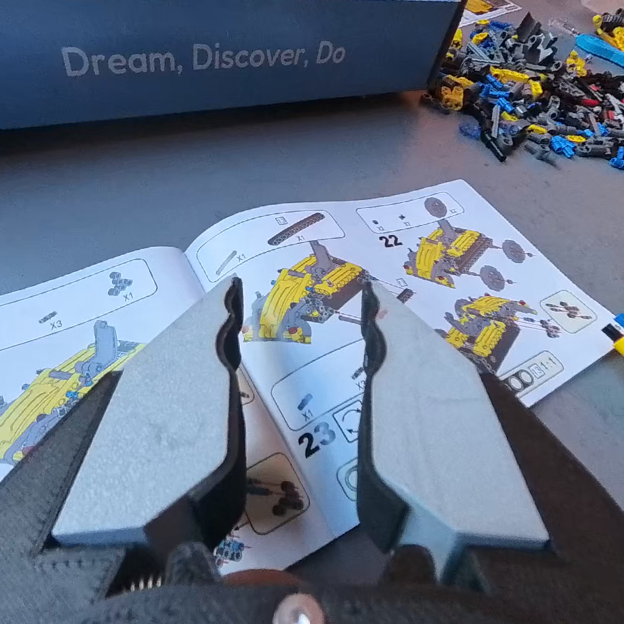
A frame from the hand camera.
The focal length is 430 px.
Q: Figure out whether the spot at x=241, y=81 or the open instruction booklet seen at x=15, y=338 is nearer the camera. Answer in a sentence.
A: It looks like the open instruction booklet seen at x=15, y=338 is nearer.
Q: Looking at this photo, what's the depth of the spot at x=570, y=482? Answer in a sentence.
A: It's about 7.0 cm away.
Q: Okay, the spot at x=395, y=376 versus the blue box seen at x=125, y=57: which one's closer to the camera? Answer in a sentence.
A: Pretty sure it's the spot at x=395, y=376.
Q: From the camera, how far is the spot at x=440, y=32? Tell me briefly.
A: Depth: 27.4 cm.
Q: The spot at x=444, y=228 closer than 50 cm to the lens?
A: Yes
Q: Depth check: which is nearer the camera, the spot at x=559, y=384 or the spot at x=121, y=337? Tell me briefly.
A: the spot at x=121, y=337
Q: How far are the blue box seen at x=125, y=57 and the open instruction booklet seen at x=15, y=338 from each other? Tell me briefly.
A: Around 13.1 cm, point to point.
